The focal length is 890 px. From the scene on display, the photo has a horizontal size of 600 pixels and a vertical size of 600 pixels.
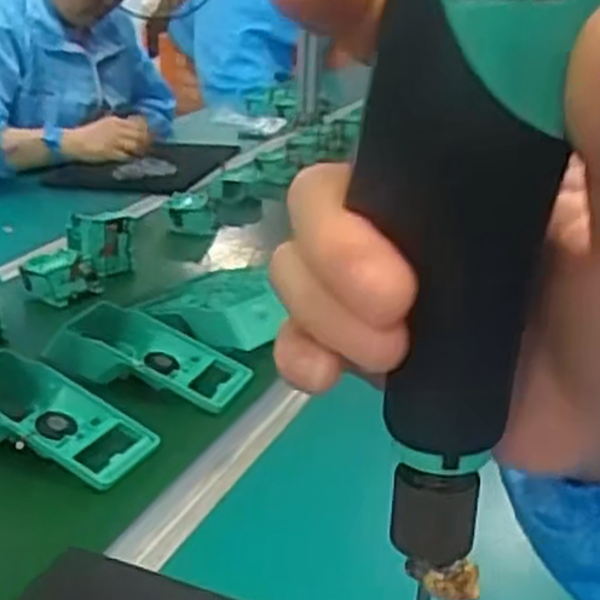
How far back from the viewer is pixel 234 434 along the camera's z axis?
74.5cm

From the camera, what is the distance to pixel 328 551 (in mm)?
592

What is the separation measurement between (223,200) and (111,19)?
468mm

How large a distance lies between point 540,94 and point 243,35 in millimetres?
2698

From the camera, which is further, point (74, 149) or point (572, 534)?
point (74, 149)

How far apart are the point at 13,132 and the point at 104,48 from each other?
267mm

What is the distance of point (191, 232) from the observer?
125.2 centimetres

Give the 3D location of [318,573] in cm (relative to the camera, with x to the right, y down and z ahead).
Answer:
(1.3, 18.2, 58.3)

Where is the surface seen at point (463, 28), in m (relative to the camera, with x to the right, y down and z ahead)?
(0.032, -0.053, 0.184)

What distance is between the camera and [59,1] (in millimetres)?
1581

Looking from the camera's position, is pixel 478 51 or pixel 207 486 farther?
pixel 207 486

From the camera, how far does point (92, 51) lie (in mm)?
1528

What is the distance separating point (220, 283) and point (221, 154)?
0.758 metres

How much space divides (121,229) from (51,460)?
0.456 metres

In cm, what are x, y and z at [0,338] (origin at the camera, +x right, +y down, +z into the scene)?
(-31.0, 3.9, 90.1)

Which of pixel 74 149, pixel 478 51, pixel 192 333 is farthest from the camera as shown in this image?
pixel 74 149

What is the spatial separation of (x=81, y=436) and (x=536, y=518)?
482mm

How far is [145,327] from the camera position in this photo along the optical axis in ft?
2.813

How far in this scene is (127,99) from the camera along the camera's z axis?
1647mm

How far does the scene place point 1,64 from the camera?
1423mm

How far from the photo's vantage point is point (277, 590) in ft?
1.887

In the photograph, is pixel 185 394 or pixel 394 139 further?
pixel 185 394

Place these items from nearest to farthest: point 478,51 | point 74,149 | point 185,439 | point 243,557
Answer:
point 478,51 → point 243,557 → point 185,439 → point 74,149
